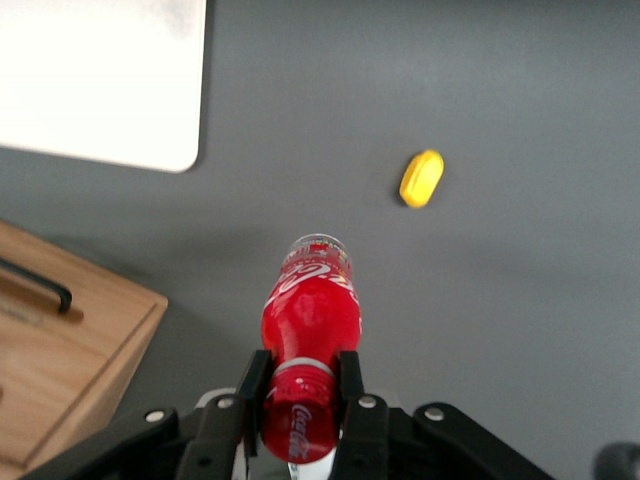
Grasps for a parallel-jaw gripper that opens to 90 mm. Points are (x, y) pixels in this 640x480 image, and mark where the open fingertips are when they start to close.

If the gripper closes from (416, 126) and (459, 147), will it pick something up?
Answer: No

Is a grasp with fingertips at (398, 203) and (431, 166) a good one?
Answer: No

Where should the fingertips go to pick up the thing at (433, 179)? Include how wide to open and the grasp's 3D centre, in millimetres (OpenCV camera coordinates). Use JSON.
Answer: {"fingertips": [[413, 208], [432, 147]], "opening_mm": 90, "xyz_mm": [140, -89, 552]}

